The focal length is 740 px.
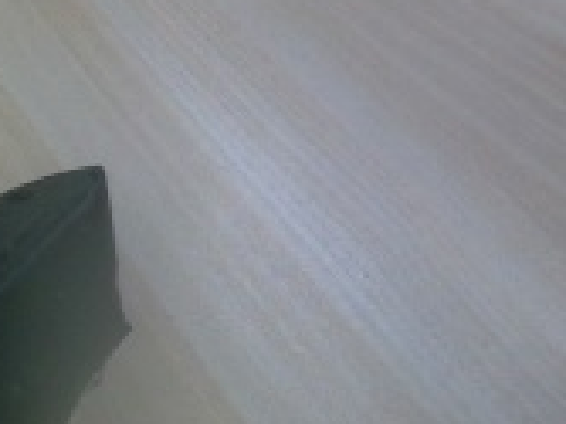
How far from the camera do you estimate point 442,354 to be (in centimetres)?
14.6

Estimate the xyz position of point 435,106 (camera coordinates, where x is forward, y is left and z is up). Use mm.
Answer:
(175, -37, 26)

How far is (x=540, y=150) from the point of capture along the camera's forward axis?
165 mm

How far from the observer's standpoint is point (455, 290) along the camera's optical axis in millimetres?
152

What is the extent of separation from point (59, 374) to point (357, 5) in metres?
0.140

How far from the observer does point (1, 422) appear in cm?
7.5

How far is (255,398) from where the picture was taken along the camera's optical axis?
149 millimetres

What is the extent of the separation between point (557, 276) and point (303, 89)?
77 mm

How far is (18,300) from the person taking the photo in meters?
0.076

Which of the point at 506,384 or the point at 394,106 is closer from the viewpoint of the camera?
the point at 506,384

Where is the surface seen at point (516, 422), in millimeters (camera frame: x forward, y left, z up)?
(138, -44, -40)

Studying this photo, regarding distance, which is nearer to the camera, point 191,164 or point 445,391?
point 445,391

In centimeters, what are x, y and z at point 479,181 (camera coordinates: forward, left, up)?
(16.3, -4.5, 0.7)

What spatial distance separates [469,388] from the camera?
142mm

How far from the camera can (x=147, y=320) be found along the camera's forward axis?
0.530 ft

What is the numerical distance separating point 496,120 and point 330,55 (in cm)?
4.7

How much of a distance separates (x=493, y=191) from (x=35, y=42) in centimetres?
12.9

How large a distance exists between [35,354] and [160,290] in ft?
0.277

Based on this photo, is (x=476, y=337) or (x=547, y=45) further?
(x=547, y=45)

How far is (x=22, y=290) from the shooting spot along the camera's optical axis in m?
0.076
